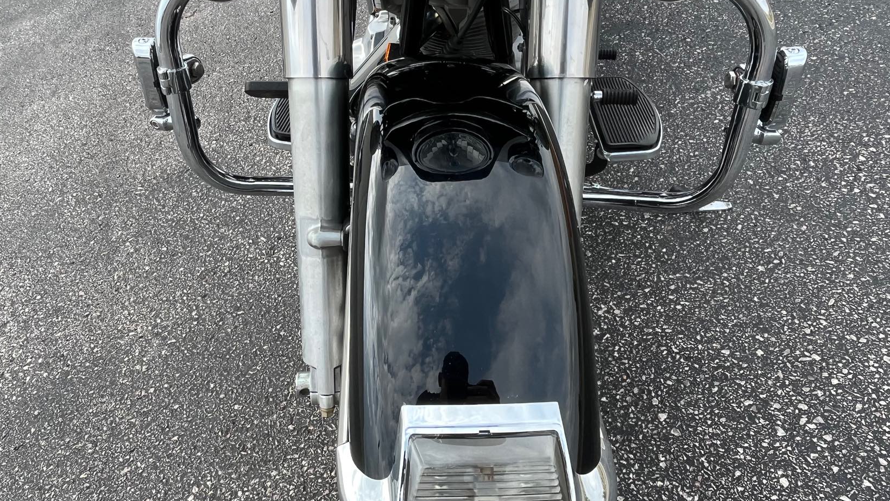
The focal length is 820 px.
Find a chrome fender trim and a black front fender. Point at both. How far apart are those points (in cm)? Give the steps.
Chrome fender trim: at (471, 419), depth ~ 62.6 cm
Black front fender: at (464, 259), depth ~ 66.6 cm
Gap in the image plane ~ 12.4 cm
Depth gap = 66.6 - 62.6 = 4.0 cm
Distance = sqrt(gap in the image plane**2 + depth gap**2) = sqrt(12.4**2 + 4.0**2) = 13.0 cm
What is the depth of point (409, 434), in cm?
63.0
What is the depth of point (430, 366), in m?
0.645
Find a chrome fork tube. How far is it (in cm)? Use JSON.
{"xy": [319, 135], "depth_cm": 83.6}
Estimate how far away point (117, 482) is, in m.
1.150
